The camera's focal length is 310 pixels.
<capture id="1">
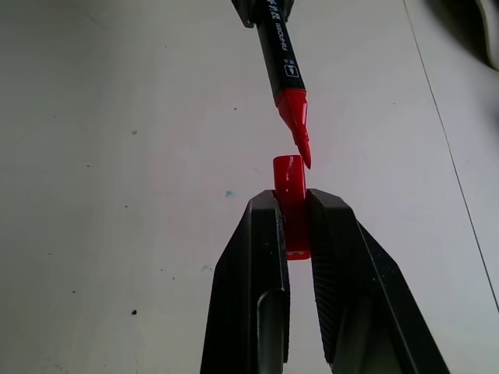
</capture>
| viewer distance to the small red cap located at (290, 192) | 3.8 inches |
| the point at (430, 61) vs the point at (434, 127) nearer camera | The point at (434, 127) |
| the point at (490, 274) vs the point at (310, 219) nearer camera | The point at (310, 219) |
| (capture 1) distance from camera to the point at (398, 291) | 2.4 inches |
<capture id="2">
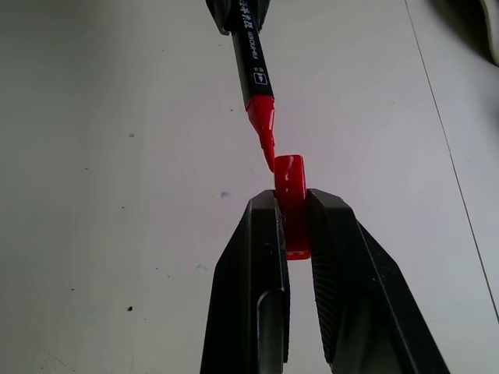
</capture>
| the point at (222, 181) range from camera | 7.2 inches |
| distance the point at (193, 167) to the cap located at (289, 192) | 3.8 inches |
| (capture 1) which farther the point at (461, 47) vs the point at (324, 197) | The point at (461, 47) |
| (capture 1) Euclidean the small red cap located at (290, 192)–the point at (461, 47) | 13.5 inches |
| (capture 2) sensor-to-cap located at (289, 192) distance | 3.8 inches |
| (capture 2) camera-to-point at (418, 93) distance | 10.5 inches |
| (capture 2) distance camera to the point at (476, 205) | 9.3 inches |
